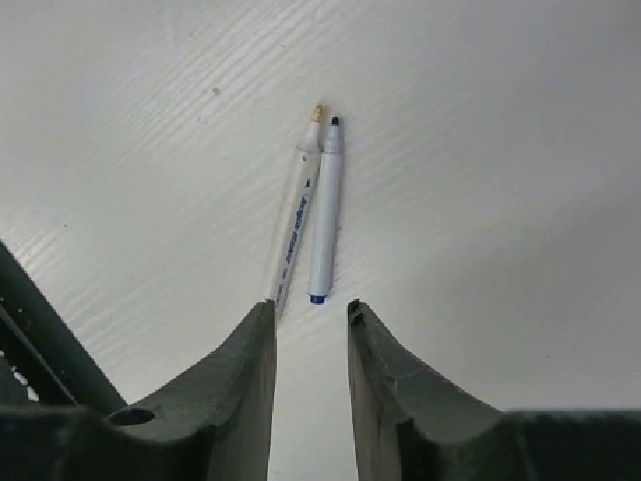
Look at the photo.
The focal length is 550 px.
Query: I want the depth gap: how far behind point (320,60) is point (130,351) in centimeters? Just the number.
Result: 5.7
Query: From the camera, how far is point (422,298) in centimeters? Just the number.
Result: 25.5
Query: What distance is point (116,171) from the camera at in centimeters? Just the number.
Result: 27.1
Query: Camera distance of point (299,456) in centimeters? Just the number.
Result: 29.0
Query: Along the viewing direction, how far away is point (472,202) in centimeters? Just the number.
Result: 24.0
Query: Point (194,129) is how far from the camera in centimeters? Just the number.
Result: 25.7
